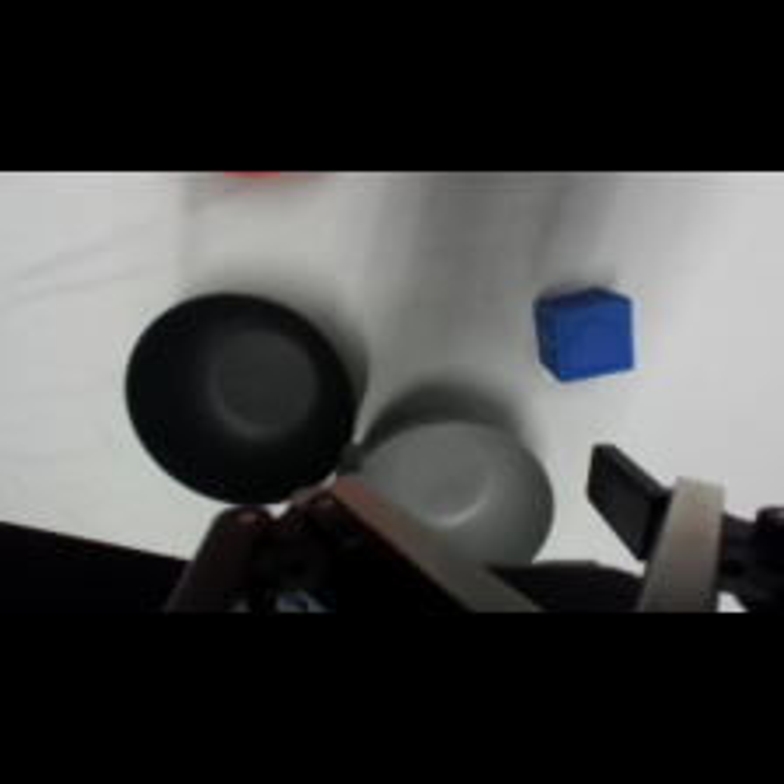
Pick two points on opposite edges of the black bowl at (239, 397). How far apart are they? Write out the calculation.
True span ~ 17.0 cm
Opposite edges: (168, 472), (314, 326)
Span in pixels = sqrt((314 - 168)**2 + (472 - 326)**2) = 206 px
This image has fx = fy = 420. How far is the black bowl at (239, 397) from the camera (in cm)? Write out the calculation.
Distance from the camera = focal length * true span / span in pixels = 420 * 17.0 / 206 = 34.7 cm
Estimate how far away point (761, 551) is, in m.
0.099
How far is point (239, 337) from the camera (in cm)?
35.5
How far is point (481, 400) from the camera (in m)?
0.379
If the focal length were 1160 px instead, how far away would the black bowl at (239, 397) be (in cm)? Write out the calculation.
Distance from the camera = focal length * true span / span in pixels = 1160 * 17.0 / 206 = 95.7 cm
